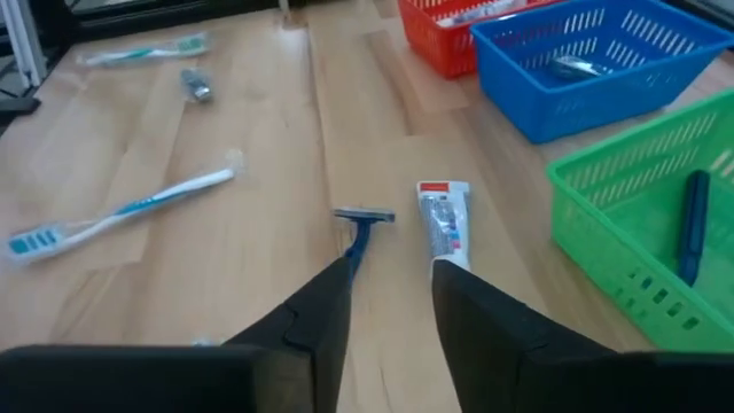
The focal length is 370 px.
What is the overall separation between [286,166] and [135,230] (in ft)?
0.400

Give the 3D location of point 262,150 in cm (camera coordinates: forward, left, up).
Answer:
(32.4, 8.9, 5.1)

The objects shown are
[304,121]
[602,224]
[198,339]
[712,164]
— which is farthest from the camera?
[304,121]

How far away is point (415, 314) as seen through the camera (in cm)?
21.4

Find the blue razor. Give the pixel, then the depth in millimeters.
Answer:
(362, 233), 250 millimeters

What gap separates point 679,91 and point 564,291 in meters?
0.204

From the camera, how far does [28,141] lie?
372 mm

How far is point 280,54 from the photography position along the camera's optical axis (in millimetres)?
436

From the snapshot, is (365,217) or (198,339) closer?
(198,339)

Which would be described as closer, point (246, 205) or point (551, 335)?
point (551, 335)

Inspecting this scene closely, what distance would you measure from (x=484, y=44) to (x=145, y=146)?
31.4cm

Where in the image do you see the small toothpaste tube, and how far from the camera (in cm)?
(440,220), 23.6 cm

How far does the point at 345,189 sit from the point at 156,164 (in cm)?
17.6

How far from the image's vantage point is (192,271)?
0.249 meters

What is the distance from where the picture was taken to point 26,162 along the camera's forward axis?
0.350 m

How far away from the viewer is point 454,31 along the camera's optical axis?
328mm

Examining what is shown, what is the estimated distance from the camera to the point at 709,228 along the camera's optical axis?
22.7 centimetres

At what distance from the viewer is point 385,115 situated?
0.338 metres

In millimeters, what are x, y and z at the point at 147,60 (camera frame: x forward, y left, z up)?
(463, 271, 187)
